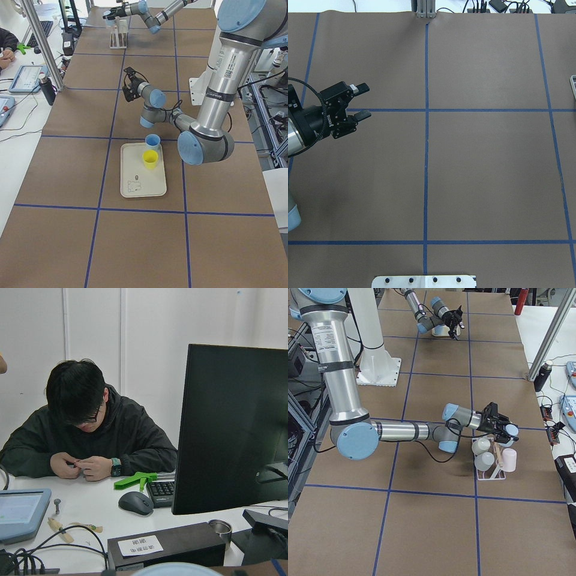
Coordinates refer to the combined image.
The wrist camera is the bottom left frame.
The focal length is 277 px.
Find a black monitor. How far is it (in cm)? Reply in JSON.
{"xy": [245, 426], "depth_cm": 51.2}
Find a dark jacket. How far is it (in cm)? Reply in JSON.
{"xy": [86, 437], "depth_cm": 109.7}
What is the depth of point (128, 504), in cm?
78.6
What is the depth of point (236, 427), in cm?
50.6
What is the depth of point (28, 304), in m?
2.030
